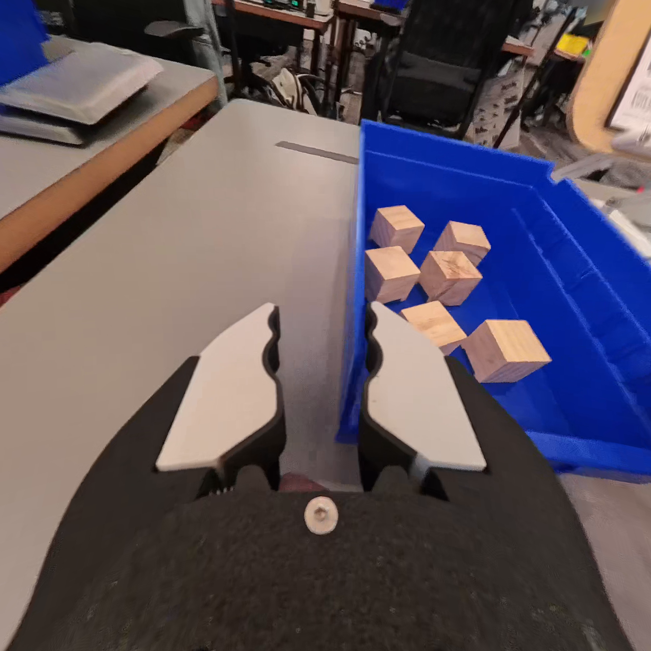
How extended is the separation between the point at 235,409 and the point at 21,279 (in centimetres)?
31.8

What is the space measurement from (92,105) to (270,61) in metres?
2.810

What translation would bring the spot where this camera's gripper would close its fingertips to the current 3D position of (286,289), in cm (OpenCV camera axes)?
(-3.7, -2.6, 12.0)

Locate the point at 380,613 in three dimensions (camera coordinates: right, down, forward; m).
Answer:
(0.008, 0.041, 0.039)

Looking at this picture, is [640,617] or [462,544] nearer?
[462,544]

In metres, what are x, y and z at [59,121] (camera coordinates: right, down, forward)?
(-0.299, -0.229, 0.307)

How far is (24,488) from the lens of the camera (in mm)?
147

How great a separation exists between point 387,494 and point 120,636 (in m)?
0.043

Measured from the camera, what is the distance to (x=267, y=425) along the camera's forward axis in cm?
6.9

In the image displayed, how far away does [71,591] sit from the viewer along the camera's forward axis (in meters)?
0.043

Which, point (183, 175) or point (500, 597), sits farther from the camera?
point (183, 175)

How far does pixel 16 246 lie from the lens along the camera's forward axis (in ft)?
0.770

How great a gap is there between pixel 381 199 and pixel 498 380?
235mm

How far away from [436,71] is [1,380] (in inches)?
73.99

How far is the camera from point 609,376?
198 mm

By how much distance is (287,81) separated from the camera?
166.5 centimetres

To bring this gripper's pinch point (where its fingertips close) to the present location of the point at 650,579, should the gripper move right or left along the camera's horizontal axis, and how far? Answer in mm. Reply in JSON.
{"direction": "right", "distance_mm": 203}

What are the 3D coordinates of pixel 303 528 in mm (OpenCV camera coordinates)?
(-4, 35, 48)

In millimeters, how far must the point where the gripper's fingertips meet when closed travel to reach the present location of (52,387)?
188

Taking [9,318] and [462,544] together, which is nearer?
[462,544]

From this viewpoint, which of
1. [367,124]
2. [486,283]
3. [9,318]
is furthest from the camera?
[486,283]

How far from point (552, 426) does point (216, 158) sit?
49.4cm

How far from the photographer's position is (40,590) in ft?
0.143

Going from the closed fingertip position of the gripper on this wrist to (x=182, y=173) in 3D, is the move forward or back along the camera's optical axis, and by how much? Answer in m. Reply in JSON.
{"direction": "forward", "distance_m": 0.208}

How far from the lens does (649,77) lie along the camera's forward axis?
0.281 meters

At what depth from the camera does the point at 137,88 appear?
355 millimetres

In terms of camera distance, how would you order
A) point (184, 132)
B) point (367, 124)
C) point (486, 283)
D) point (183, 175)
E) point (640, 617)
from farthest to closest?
point (184, 132), point (183, 175), point (486, 283), point (367, 124), point (640, 617)
